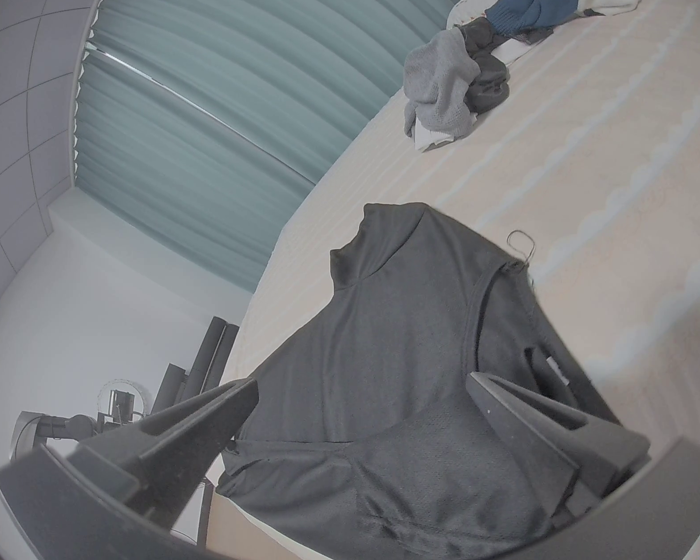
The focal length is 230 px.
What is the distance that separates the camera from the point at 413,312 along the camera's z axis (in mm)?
213

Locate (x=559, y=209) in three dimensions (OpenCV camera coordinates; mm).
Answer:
(159, -51, 130)

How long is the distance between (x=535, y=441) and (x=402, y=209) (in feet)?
0.94

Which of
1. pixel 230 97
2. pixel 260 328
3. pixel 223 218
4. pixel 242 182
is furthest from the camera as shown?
pixel 223 218

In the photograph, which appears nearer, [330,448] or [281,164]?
[330,448]

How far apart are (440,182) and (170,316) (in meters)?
2.60

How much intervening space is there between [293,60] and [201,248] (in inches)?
76.27

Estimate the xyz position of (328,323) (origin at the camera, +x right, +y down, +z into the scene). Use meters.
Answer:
(-0.032, 0.064, 0.335)

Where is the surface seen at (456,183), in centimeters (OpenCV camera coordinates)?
(12.8, -11.5, 24.7)

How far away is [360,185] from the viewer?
1.864 ft

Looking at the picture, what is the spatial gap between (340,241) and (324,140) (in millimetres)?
1227

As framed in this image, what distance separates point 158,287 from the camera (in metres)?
1.94

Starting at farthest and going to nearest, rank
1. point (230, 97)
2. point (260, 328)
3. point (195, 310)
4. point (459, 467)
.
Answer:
point (195, 310) → point (230, 97) → point (260, 328) → point (459, 467)

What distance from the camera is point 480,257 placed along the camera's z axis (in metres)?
0.17

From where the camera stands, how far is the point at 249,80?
105.6cm

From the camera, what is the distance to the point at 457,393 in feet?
0.46

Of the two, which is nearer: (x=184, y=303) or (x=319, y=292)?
(x=319, y=292)

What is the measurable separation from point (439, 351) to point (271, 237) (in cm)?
206.0

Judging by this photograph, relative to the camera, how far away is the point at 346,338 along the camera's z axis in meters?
0.28

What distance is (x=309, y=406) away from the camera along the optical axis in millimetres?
279

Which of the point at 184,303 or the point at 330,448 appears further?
the point at 184,303

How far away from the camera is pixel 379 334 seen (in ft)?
0.79

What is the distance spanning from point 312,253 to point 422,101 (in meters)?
0.44
